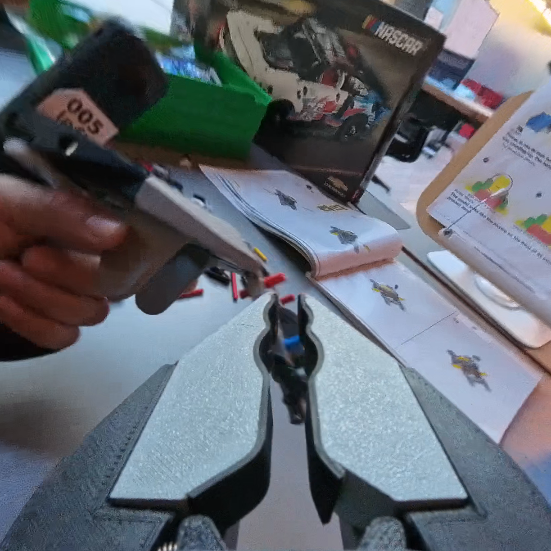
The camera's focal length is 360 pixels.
Q: The green bin at (194, 119) from the spot at (356, 91), distance (mm)? Tell me briefly.
A: Somewhere around 257 mm.
Q: The open instruction booklet at (325, 222) from the dark toy box at (315, 77), distance (mm)? Tell me briefly.
A: Somewhere around 267 mm.
Q: The spot at (228, 170) from the spot at (62, 230), distance (mm)? Tell me briefly.
A: Somewhere around 447 mm.
Q: The spot at (537, 415) from the spot at (290, 260), distance (mm)? Tell me briefly.
A: Somewhere around 341 mm.
Q: The spot at (247, 548) from the spot at (426, 517), distance (mm)? Tell me briefly.
A: Somewhere around 189 mm.
Q: What's the distance to the dark toy box at (315, 77) from the camera position (mm)? Answer in a sentence.
A: It's 650 mm away.
Q: Camera-to-spot at (356, 91) range (mm)? Tell me briefly.
A: Around 619 mm.
Q: Work out how far the open instruction booklet at (325, 222) is from the camera's viewpoint. (Unit: mm) Answer in a sentence.
A: I'd say 538 mm.
